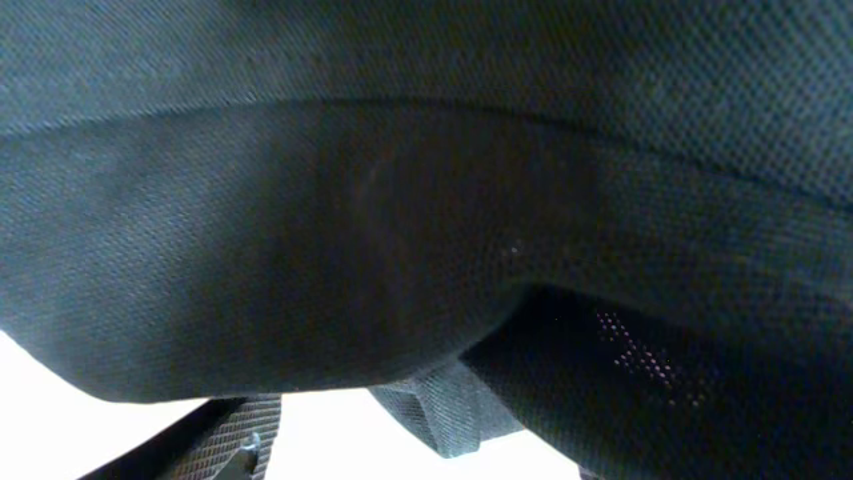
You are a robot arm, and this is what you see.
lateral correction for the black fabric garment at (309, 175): 1.5 cm to the left.
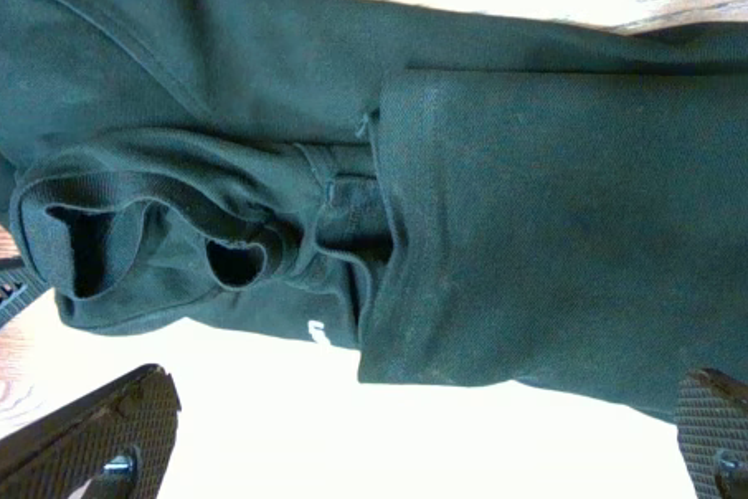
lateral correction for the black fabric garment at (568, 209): 5.3 cm to the right.
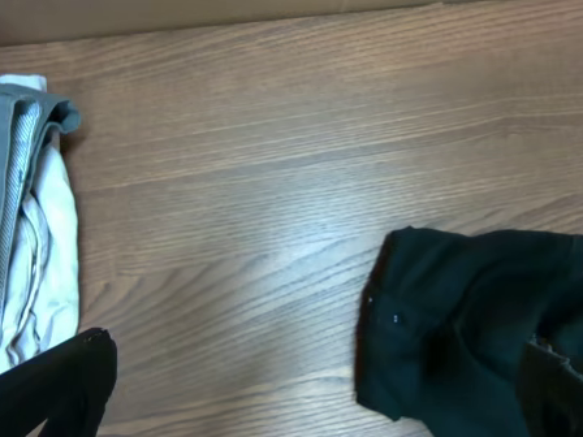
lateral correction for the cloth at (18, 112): 23.0 cm to the left.
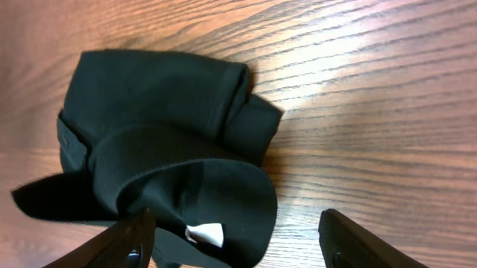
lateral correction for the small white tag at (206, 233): 2.4 cm to the left.
